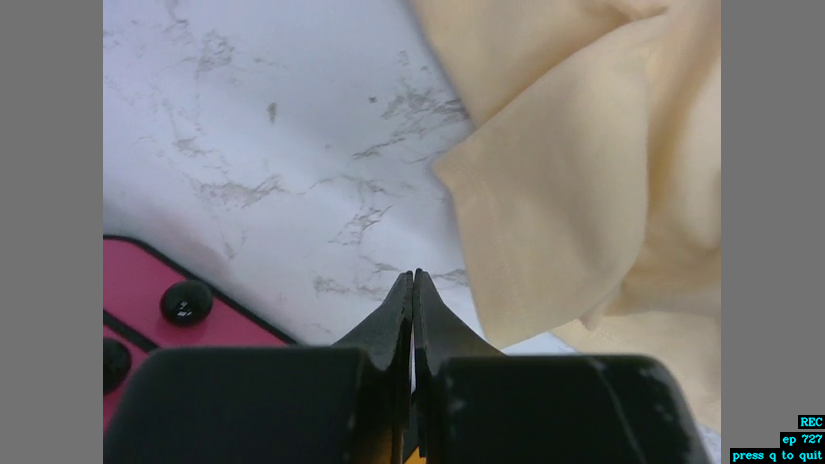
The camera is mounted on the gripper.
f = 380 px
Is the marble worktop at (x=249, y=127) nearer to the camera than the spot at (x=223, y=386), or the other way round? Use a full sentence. For the spot at (x=223, y=386) versus the marble worktop at (x=249, y=127), closer to the camera is the spot at (x=223, y=386).
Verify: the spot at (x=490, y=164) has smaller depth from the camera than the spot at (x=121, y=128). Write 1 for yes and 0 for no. 1
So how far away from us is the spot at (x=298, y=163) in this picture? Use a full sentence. The spot at (x=298, y=163) appears at a camera distance of 22.0 centimeters.
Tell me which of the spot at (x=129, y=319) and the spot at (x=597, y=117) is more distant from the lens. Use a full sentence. Of the spot at (x=129, y=319) and the spot at (x=597, y=117), the more distant from the viewpoint is the spot at (x=129, y=319).
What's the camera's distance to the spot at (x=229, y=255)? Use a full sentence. The depth at the spot at (x=229, y=255) is 26.7 centimeters.
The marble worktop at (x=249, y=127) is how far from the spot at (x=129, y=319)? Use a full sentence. The real-world distance between the spot at (x=129, y=319) and the marble worktop at (x=249, y=127) is approximately 14.4 centimeters.
